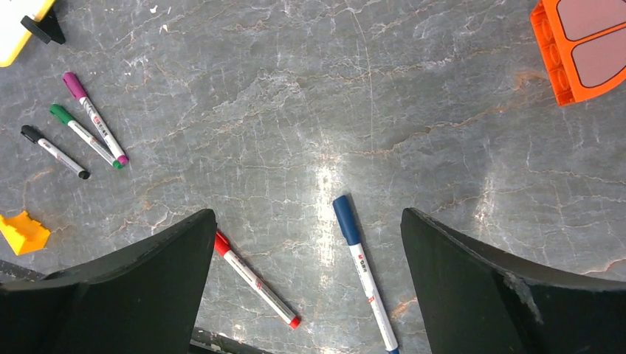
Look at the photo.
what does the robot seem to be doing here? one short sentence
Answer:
It looks like it's picking up or sorting pens scattered on the surface.
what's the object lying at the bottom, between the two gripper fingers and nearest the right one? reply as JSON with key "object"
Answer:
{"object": "marker"}
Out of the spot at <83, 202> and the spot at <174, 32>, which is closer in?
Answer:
spot at <174, 32>
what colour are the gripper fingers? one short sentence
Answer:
The gripper fingers are black.
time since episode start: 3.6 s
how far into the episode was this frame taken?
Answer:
3.6 s in
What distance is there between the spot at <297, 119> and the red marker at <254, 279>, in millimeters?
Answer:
160
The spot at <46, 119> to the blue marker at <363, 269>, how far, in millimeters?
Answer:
469
